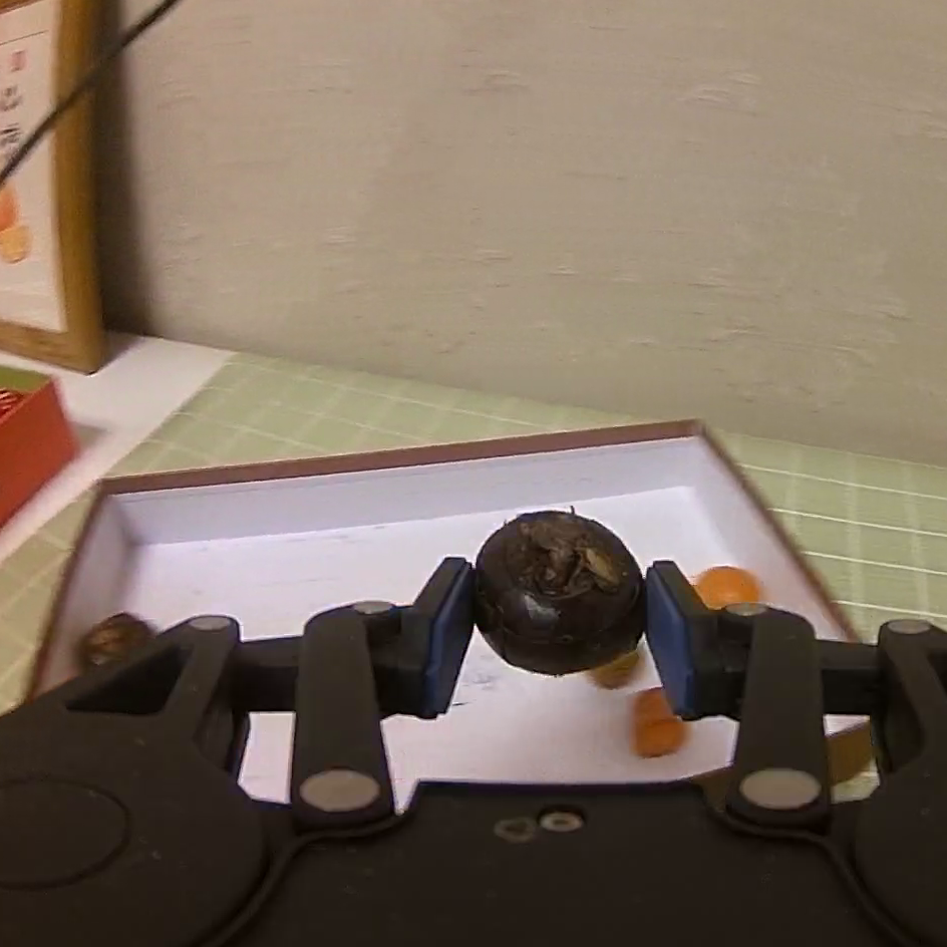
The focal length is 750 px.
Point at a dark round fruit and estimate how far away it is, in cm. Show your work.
Location: (556, 581)
Edges: (559, 512), (559, 674)
Span in pixels = 674 − 512 = 162 px
Actual span ≈ 3.1 cm
Depth = focal length × actual span ÷ span in pixels = 750 × 3.1 ÷ 162 = 14.4 cm
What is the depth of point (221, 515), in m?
0.353
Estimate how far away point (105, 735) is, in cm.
6.1
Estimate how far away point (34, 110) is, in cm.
45.1
